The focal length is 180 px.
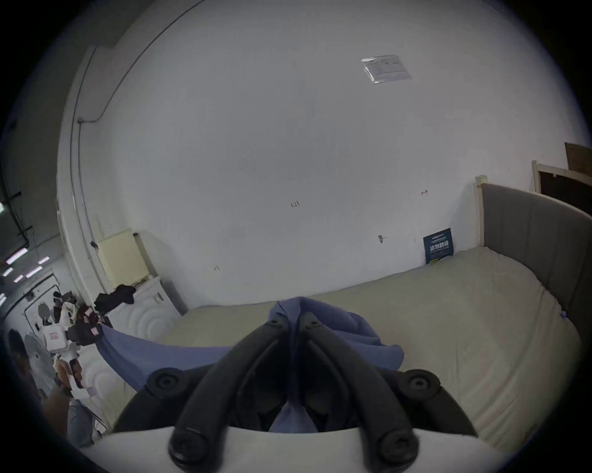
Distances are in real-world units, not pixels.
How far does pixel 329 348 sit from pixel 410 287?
29.18 inches

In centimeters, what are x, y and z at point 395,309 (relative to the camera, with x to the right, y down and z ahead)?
(37.4, 27.2, 55.6)

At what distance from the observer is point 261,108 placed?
68.7cm

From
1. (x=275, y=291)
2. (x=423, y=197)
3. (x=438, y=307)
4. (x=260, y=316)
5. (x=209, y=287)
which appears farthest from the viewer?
(x=209, y=287)

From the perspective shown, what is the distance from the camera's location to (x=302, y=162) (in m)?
0.737

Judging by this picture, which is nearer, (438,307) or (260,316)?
(438,307)

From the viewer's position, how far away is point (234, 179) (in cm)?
82.9

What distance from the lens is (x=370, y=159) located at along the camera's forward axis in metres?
0.668

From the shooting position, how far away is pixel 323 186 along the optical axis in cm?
75.1

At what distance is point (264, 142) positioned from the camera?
0.741 metres

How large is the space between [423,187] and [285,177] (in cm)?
64.8

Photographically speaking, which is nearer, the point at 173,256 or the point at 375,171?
the point at 375,171

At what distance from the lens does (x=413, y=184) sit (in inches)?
25.76

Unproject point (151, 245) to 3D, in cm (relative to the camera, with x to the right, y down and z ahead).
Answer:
(-125.0, 7.5, 117.9)

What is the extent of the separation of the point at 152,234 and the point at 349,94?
64.86 inches

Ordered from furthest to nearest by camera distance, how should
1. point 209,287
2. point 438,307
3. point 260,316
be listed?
point 209,287
point 260,316
point 438,307

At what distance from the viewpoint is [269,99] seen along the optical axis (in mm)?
664

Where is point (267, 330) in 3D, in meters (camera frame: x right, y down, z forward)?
(-0.015, 0.050, 0.083)

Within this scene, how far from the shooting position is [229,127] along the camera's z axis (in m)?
0.745

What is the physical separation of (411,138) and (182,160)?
1.241 metres

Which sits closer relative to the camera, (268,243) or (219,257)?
(268,243)

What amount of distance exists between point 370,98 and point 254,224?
83.8cm

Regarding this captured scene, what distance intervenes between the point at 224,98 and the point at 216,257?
937mm
